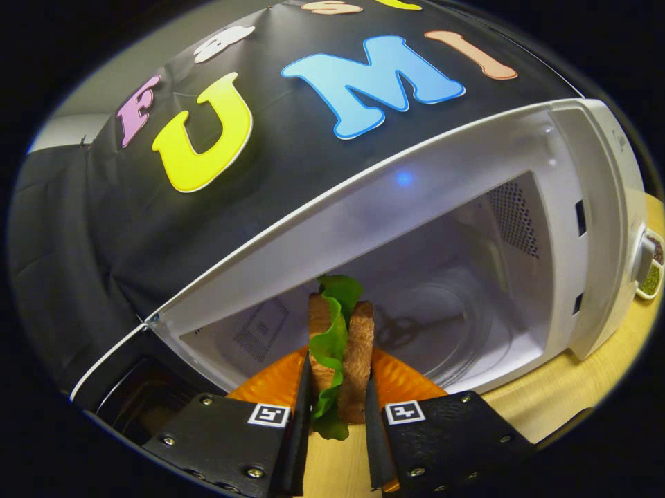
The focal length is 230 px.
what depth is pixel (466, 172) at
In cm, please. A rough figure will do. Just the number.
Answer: 7
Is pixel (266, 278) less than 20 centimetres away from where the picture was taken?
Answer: yes
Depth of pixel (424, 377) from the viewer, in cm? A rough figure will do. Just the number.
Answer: 9
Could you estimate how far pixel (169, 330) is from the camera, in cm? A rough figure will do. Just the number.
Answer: 12
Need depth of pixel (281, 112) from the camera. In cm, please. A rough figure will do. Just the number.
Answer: 37
